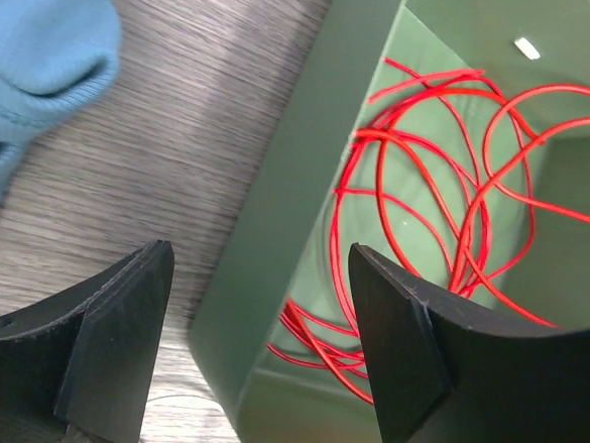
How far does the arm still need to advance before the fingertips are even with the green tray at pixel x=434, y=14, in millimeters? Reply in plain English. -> Moving straight along its axis, the tool tip reaches the level of the green tray at pixel x=434, y=14 after 110 mm.
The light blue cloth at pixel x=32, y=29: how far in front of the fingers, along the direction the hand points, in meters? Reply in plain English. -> To be level with the light blue cloth at pixel x=32, y=29, the gripper must still advance 0.010 m.
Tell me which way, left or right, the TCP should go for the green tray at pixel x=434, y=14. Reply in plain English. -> In this image, the green tray at pixel x=434, y=14 sits on the gripper's right.
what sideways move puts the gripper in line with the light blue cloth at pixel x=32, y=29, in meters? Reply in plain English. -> Measured sideways from the fingers, the position of the light blue cloth at pixel x=32, y=29 is 0.052 m to the left.
